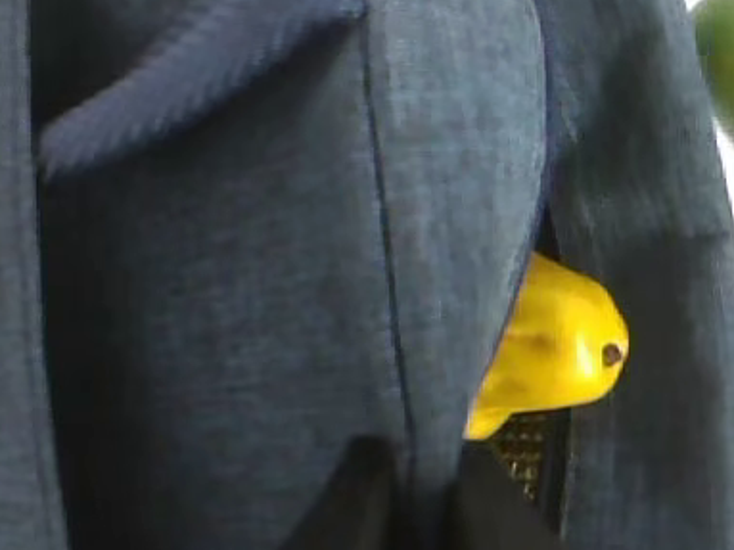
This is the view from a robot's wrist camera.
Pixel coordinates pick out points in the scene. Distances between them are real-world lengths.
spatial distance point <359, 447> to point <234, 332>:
21 mm
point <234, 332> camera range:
118 mm
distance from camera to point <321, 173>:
108 mm
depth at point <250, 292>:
116 mm
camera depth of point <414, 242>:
104 mm
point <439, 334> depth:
104 mm
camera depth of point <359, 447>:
114 mm
